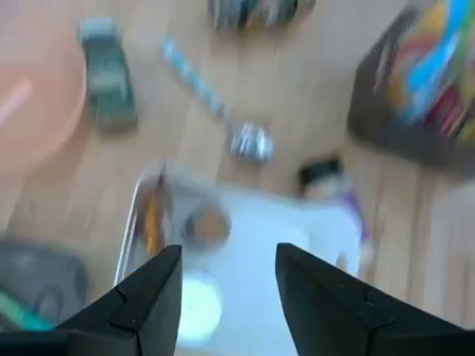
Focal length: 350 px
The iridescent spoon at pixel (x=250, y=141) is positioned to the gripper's right.
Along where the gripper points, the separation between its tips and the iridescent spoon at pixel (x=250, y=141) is 26.2 centimeters.
